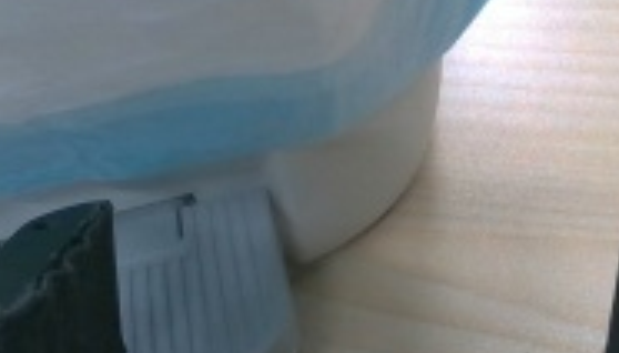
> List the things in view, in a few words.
White bin, light blue liner or rim, grey ribbed pedal, wooden surface, dark gripper fingers
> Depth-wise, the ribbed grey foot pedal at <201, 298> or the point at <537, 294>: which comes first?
The ribbed grey foot pedal at <201, 298>, by the look of it.
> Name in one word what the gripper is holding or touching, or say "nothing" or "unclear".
Unclear
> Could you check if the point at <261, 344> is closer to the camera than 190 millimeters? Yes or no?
Yes
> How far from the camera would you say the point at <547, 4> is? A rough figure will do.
Close to 209 millimeters.
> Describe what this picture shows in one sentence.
A close-up shows the base of a rounded white container with a light blue band and a grey ribbed pedal, standing on a light wood-grain surface, with dark gripper parts at the edges.
